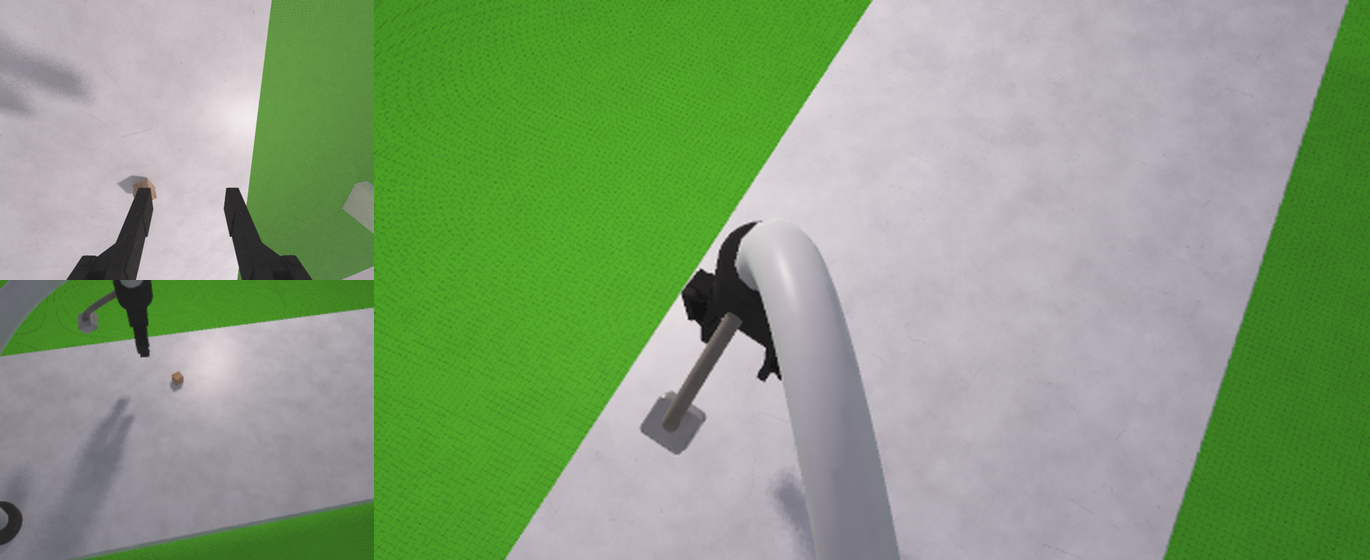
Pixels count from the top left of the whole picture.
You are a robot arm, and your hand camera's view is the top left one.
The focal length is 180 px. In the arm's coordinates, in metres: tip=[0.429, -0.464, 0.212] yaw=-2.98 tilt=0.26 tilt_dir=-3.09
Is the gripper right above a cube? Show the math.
Cube: pixel (145, 184)
Spot straight below the gripper: (165, 134)
Gap right in the image ≈ -0.035 m
Gap up in the image ≈ -0.066 m
Image right, in the arm's axes = (cos(yaw), sin(yaw)) = (cos(-2.98), sin(-2.98)) = (-0.987, -0.161)
Image up, in the arm's axes = (-sin(yaw), cos(yaw)) = (0.161, -0.987)
Move = gap right × image right + gap up × image up = -0.035 × (-0.987, -0.161) + (-0.066) × (0.161, -0.987) = (0.024, 0.071) m
New position = tip + move = (0.429, -0.464) + (0.024, 0.071) = (0.453, -0.393) m
Length of the move = √(0.024² + 0.071²) = 0.075 m
Lined up (within 0.02 m)? 0.075 ≥ 0.02, so no
